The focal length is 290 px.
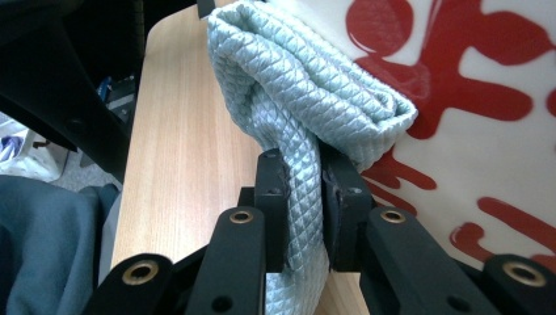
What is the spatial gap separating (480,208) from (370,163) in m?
0.04

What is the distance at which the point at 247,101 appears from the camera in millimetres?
94

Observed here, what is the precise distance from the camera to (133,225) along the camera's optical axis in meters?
0.20

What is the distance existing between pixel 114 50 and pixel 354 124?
4.453ft

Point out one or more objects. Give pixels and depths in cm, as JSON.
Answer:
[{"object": "pale green quilted cloth", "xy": [308, 99], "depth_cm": 7.7}]

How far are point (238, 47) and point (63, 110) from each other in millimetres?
327

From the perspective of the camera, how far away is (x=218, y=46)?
0.260 ft

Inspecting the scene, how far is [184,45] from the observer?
293mm

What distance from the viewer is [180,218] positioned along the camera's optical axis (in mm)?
189

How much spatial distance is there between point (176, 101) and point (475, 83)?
231mm

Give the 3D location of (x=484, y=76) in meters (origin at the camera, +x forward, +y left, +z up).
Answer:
(0.066, -0.048, 0.019)

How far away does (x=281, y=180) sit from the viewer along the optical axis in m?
0.08

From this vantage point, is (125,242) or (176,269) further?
(125,242)

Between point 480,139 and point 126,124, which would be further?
point 126,124

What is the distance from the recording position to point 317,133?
0.276ft

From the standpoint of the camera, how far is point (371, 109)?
76mm

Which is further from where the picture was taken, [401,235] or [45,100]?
[45,100]

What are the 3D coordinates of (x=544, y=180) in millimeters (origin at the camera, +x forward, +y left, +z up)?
(68, -64, -6)
